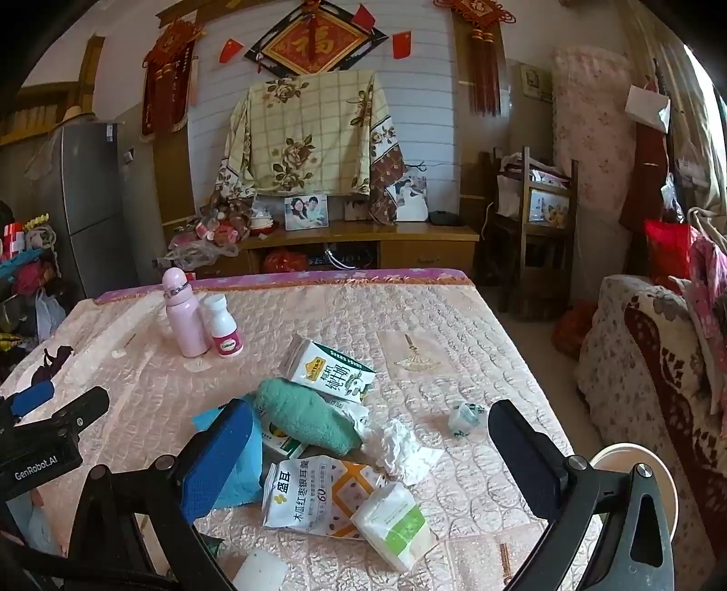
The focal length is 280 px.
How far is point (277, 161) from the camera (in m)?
1.330
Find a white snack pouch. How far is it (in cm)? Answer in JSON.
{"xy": [318, 495], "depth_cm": 22.7}
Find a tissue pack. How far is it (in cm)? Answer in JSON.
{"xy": [395, 523], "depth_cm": 18.7}
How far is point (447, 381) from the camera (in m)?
0.391
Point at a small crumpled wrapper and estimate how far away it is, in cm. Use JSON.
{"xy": [463, 416], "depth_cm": 29.8}
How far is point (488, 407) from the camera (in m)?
0.337
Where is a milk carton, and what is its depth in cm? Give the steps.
Position in the image: (330, 368)
Endpoints: (318, 391), (337, 350)
Apparent size = √((337 − 318)² + (391 − 350)²) = 45 px
Actual size ≈ 4.9 cm
Distance = focal length × actual size ÷ apparent size = 280 × 4.9 ÷ 45 = 30.5 cm
